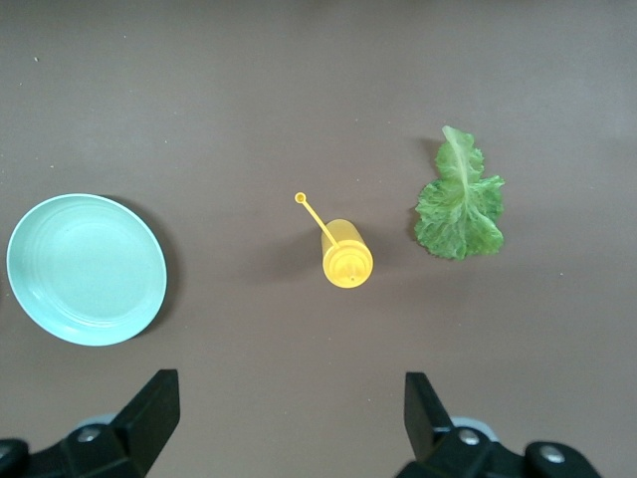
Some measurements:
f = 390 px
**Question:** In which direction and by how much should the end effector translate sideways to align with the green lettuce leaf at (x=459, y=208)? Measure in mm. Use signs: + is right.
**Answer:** 185

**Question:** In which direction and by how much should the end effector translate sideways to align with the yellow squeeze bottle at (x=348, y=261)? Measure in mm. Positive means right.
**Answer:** 38

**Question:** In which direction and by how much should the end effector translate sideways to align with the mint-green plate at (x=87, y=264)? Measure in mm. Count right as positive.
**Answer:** -292

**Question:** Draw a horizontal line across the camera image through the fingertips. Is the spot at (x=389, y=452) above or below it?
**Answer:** Below.

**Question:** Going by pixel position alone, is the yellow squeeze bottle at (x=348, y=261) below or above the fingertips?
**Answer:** Above.

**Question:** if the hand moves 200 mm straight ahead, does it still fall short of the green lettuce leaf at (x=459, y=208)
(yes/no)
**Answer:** Yes.

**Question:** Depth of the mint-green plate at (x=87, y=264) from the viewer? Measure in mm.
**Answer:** 500

